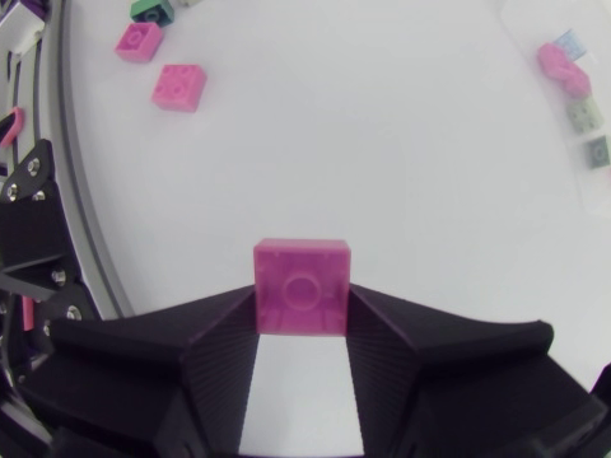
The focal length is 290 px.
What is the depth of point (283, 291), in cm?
9.2
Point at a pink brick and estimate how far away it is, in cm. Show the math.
Position in the image: (301, 266)
Opposite edges: (256, 287), (348, 287)
Apparent size = 348 - 256 = 92 px
True size ≈ 3.0 cm
Depth = focal length × true size / apparent size = 290 × 3.0 / 92 = 9.5 cm
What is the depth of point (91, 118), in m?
0.199
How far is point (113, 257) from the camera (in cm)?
19.1
